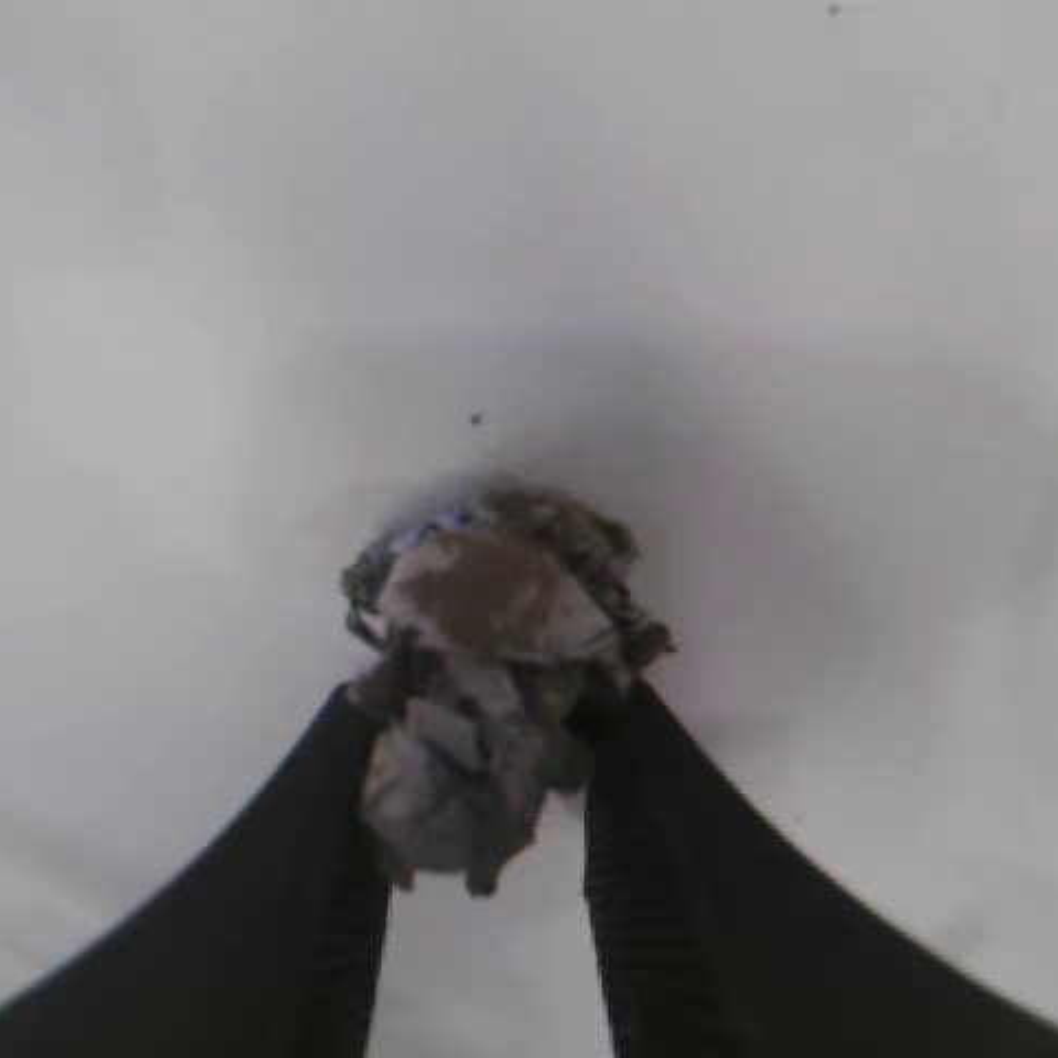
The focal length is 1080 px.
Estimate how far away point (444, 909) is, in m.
0.127
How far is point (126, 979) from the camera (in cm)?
6.8
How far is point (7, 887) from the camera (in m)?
0.125
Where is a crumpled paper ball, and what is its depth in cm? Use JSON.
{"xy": [486, 662], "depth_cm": 9.6}
